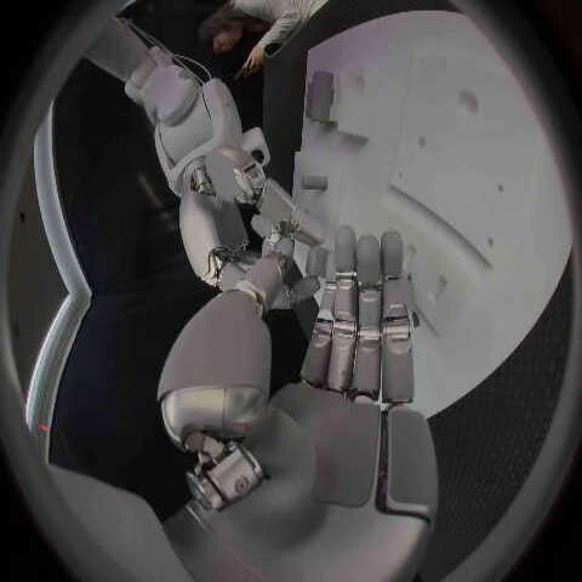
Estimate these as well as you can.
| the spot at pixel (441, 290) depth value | 10 centimeters |
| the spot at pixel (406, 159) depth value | 11 centimeters |
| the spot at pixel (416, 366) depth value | 14 centimeters |
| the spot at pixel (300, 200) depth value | 29 centimeters |
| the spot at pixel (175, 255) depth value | 117 centimeters |
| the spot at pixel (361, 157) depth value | 16 centimeters |
